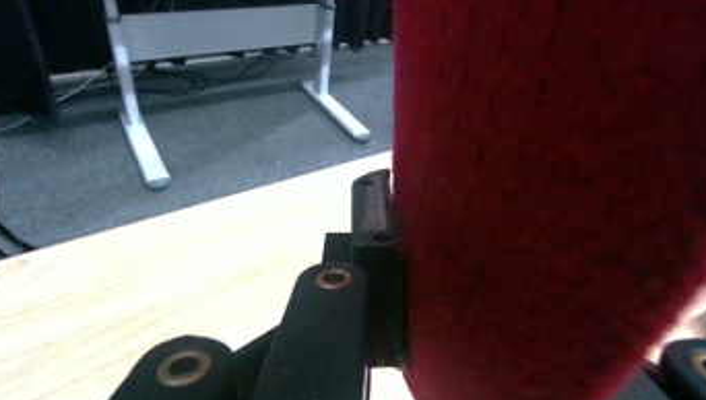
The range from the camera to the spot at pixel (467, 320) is 0.069 m.
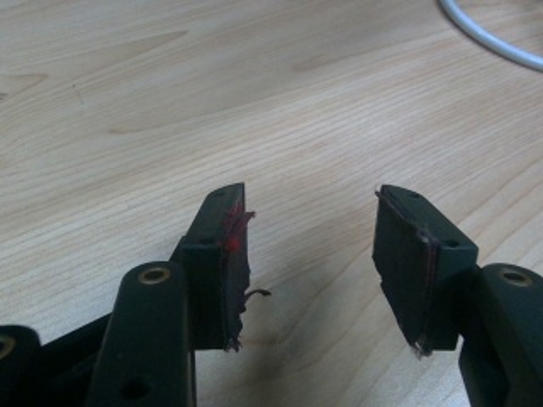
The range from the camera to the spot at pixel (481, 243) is 0.136 m.
